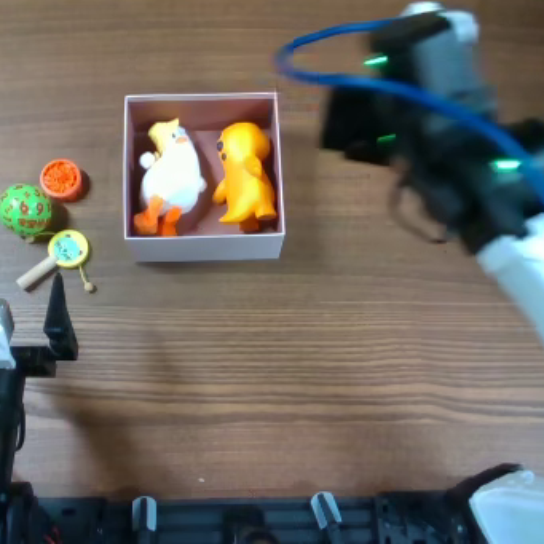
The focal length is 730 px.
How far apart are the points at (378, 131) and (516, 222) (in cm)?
20.4
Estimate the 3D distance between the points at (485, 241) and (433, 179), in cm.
5.1
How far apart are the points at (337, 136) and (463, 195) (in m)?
0.210
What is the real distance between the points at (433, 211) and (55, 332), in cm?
38.0
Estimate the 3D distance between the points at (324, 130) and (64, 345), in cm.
32.0
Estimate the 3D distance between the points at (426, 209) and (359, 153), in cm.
14.9
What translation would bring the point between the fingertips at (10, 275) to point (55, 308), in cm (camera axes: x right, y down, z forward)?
5.5, 3.2, -4.2
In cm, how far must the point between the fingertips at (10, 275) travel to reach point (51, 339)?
9.2
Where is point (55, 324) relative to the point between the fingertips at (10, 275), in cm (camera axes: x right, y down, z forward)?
5.9, 4.6, -5.6
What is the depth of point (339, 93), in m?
0.617
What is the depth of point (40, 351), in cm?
68.8
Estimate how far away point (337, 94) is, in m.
0.618
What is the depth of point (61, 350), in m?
0.718
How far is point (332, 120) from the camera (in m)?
0.626
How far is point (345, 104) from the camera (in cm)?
62.1
